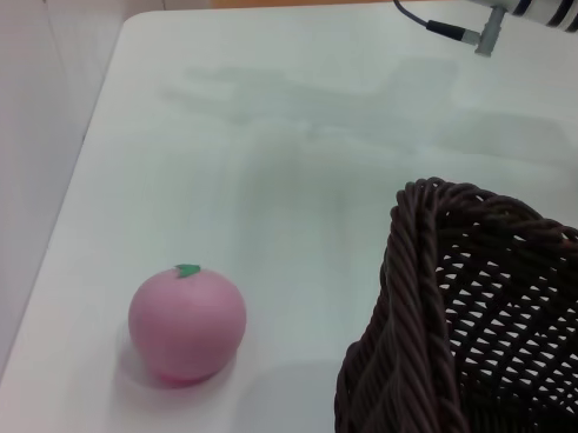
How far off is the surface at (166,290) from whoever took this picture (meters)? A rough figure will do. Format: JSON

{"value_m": 0.37}

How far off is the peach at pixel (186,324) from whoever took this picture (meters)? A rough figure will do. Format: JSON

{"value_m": 0.36}

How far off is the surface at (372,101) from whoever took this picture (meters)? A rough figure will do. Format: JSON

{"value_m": 0.63}

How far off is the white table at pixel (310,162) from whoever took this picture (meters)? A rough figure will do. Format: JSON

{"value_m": 0.57}

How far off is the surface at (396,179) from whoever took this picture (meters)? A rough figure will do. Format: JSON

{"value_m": 0.55}

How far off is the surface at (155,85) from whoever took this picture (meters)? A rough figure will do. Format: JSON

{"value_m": 0.64}

